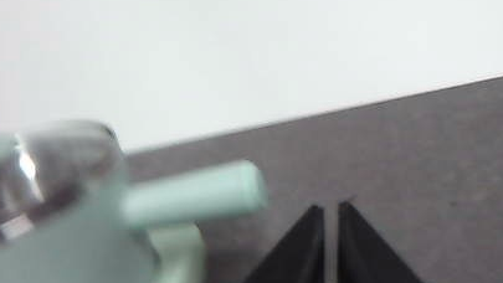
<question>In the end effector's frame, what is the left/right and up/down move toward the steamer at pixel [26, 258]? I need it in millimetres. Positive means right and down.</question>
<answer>(-153, 111)</answer>
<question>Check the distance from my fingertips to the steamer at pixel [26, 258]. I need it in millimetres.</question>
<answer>229</answer>
